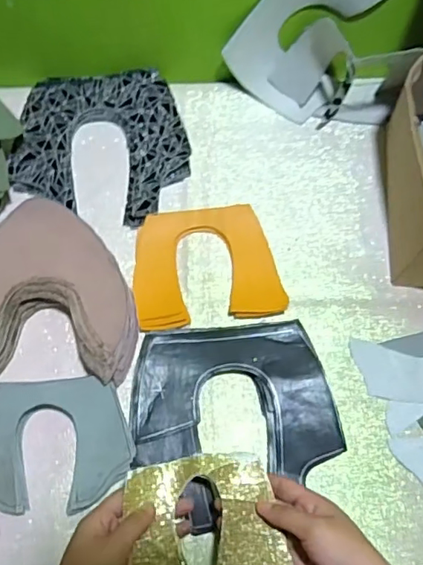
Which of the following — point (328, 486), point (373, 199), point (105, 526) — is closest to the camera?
point (105, 526)

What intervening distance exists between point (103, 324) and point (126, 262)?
0.290 ft

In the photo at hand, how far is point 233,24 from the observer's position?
600mm

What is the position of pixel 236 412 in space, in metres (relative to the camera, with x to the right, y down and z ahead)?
(0.023, 0.127, 0.519)

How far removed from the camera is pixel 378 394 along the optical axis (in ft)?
1.726

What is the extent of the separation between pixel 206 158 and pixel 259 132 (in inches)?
2.83

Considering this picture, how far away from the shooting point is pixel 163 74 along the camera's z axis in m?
0.642

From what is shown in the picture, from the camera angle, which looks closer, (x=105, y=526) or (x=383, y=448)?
(x=105, y=526)

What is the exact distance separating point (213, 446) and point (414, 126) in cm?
34.7

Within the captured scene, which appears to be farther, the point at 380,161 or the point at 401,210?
the point at 380,161

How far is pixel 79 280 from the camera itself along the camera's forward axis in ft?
1.717

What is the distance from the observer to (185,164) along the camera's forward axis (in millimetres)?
611

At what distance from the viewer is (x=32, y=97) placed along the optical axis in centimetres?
62.1

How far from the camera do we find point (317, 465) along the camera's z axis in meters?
0.501

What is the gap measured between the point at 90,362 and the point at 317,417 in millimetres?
217

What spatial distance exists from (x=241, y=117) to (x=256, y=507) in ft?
1.411

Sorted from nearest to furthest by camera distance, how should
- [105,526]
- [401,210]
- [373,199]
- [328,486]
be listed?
[105,526] → [328,486] → [401,210] → [373,199]

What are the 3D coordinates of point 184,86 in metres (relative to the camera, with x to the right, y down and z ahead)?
(-0.033, -0.224, 0.653)

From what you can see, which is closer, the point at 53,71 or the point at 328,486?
the point at 328,486

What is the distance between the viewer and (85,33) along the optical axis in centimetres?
59.5

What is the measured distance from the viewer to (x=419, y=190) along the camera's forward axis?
0.498 m

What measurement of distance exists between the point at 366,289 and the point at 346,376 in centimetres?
9.6

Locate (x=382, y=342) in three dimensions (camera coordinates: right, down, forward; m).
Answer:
(0.169, 0.061, 0.545)
